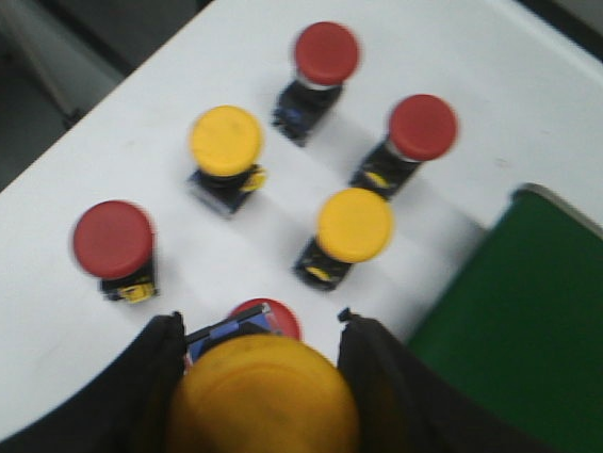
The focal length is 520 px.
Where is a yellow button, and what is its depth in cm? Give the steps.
Position in the image: (225, 133)
Edge pixels: (193, 154), (260, 127)
Apparent size = sqrt((260 - 193)**2 + (154 - 127)**2) = 72 px
True size ~ 3.7 cm
Distance = focal length * true size / apparent size = 520 * 3.7 / 72 = 26.7 cm
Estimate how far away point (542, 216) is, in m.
0.268
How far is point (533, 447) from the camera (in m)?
0.071
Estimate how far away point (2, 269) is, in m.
0.310
